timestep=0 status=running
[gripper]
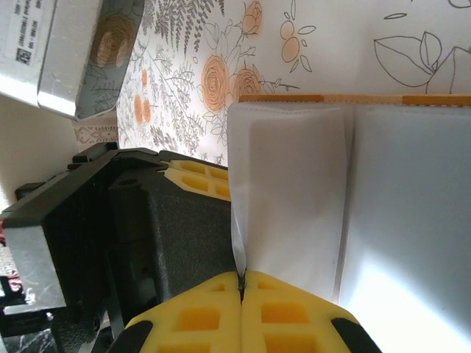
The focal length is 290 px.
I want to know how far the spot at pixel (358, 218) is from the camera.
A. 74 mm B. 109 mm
B
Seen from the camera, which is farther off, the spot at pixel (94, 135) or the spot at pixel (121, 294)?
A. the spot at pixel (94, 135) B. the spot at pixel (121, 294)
A
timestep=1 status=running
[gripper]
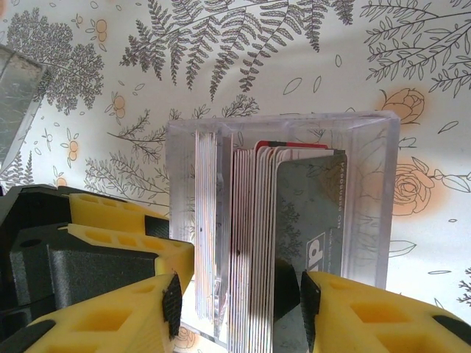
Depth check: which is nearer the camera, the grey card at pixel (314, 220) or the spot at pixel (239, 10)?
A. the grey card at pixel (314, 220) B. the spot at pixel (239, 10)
A
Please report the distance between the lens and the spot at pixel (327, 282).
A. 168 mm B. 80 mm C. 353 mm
B
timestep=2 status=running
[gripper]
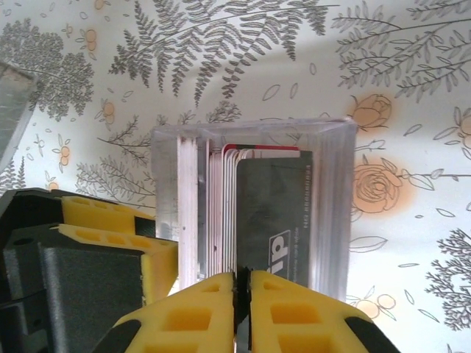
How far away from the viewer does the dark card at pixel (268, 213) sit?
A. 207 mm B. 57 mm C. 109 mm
C
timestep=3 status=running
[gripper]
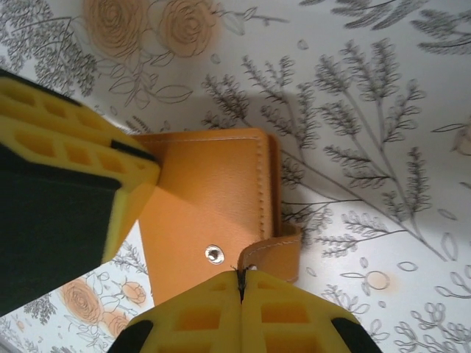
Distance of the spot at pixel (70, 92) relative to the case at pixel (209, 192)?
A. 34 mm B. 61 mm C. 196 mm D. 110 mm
D
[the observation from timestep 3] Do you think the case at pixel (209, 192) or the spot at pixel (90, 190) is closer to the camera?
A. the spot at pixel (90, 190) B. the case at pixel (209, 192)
A
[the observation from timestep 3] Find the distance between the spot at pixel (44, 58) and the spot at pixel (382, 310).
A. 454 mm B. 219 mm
B
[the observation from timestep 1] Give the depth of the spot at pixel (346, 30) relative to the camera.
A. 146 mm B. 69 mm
A
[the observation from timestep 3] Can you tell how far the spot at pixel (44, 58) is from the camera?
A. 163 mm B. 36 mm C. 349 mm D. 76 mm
A
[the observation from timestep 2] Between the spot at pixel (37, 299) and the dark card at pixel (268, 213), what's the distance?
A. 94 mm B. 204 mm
A
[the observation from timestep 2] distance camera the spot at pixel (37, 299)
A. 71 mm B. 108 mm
B
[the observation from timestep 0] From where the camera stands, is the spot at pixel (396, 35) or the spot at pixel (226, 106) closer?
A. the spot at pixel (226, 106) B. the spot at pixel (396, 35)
B
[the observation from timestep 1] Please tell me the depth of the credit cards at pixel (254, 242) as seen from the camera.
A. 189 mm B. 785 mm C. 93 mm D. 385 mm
C
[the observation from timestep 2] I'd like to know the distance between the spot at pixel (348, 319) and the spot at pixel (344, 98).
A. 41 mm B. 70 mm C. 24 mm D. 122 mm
D
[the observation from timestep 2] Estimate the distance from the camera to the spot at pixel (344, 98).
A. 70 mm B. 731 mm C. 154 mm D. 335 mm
C
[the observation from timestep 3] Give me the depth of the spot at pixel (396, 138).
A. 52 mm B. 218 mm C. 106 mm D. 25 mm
C
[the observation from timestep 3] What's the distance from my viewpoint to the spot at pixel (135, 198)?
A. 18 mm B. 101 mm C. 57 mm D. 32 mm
B
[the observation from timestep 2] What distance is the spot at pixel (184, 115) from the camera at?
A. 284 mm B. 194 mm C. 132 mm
B
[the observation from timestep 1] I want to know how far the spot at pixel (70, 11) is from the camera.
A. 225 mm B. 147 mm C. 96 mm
A
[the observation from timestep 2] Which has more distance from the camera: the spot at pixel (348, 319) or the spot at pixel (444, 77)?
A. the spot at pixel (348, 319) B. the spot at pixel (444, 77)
B
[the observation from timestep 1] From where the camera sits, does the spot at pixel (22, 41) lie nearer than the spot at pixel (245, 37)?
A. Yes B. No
B
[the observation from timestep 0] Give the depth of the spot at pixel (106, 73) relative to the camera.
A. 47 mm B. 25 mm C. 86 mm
C
